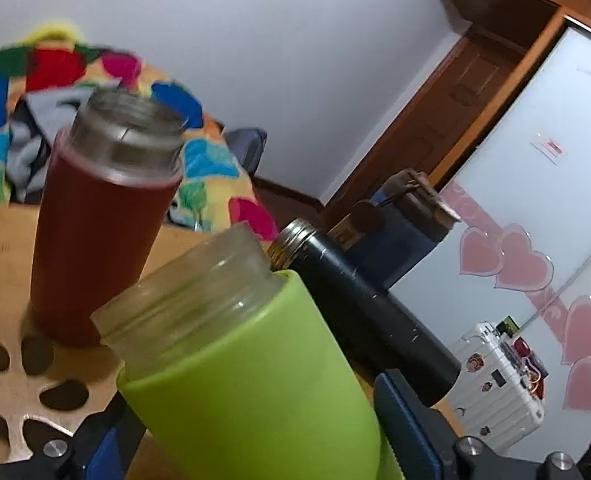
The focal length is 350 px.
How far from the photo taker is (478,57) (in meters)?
2.032

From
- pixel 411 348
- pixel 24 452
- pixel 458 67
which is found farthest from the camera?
pixel 458 67

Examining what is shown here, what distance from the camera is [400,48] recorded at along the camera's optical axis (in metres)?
2.119

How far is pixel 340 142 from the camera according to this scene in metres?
2.505

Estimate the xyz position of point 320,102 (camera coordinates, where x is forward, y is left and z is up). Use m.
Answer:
(2.175, -0.179, 0.913)

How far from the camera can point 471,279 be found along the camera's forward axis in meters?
1.340

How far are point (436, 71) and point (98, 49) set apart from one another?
94.08 inches

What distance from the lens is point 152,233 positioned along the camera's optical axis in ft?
0.481

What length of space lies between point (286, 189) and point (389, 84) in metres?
1.123

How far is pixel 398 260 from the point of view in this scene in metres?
0.335

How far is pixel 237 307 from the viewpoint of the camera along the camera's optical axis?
79 millimetres

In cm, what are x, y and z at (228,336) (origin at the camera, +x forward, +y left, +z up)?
(7.4, 1.5, -2.2)

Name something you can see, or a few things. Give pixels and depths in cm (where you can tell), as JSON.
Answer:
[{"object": "green-sleeved glass cup", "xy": [265, 418]}, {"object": "red flask", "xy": [96, 238], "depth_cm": 12.3}]

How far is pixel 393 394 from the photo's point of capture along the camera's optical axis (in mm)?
96

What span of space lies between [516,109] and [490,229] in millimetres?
596

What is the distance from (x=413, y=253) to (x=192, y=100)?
0.757m

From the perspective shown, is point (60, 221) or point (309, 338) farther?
point (60, 221)

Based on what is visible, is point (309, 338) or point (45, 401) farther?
point (45, 401)
